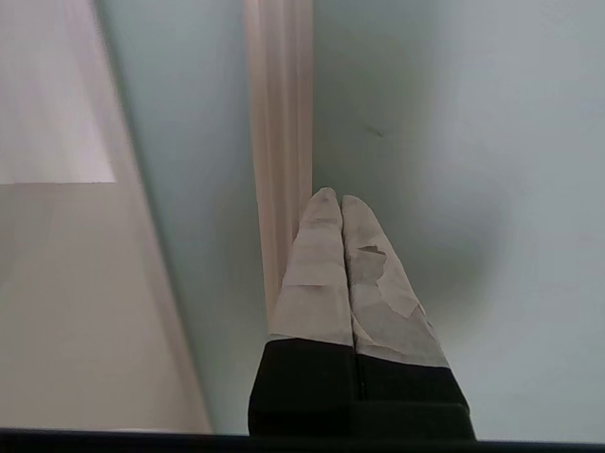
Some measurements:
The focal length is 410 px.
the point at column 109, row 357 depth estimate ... 43.6 cm.
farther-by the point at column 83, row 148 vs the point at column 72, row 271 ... 16.4 cm.
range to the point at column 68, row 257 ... 56.2 cm.
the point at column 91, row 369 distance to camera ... 42.5 cm.
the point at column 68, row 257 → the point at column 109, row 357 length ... 20.0 cm.
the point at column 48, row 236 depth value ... 59.8 cm.
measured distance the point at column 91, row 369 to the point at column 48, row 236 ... 27.2 cm.
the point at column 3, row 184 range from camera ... 71.0 cm.
